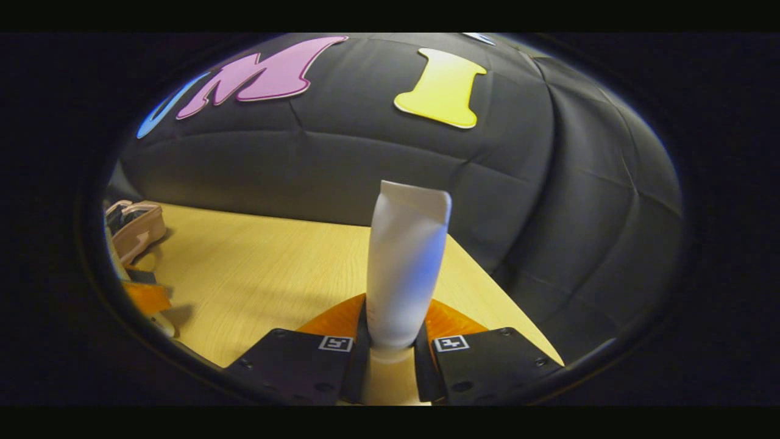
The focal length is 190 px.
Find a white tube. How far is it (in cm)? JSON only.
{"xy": [415, 252], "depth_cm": 6.8}
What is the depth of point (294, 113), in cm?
25.9
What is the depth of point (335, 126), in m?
0.302
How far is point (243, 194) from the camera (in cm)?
35.9
